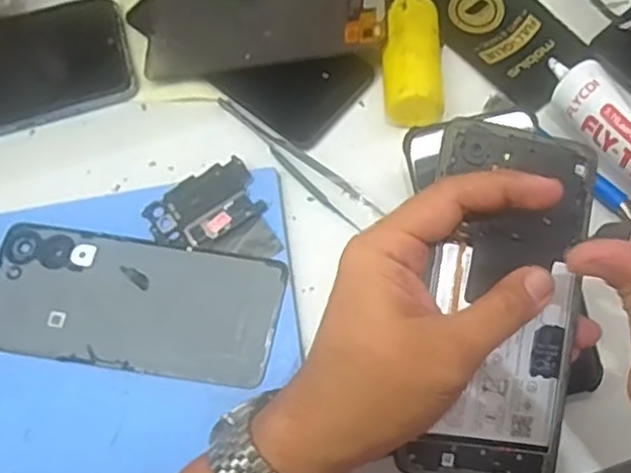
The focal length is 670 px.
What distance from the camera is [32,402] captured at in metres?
0.390

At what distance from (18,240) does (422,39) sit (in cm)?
25.8

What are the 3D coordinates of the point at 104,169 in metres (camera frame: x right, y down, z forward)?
(-0.120, -0.038, 0.448)

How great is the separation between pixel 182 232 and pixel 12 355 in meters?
0.109

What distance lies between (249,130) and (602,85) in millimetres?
215

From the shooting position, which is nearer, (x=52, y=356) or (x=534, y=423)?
(x=534, y=423)

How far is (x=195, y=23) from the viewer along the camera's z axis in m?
0.460

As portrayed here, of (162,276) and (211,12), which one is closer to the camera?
(162,276)

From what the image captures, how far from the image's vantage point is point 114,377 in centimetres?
38.8

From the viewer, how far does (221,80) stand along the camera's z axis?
0.450m

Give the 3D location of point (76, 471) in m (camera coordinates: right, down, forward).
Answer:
(-0.119, 0.124, 0.376)

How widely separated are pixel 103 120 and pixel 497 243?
27.2 centimetres

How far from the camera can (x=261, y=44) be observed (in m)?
0.442

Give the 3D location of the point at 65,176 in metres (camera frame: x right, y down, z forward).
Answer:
(-0.141, -0.033, 0.448)

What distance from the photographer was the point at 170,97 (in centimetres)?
45.7

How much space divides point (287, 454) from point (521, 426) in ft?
0.347

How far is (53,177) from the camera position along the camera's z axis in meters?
0.450

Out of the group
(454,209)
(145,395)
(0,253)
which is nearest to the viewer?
(454,209)

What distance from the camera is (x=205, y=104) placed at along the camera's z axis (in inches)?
17.69

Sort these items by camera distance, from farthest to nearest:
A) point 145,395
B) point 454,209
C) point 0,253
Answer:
1. point 0,253
2. point 145,395
3. point 454,209

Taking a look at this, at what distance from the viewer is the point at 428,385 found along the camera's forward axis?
25.9 centimetres

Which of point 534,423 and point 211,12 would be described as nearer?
point 534,423

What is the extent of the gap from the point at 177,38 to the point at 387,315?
0.895 feet
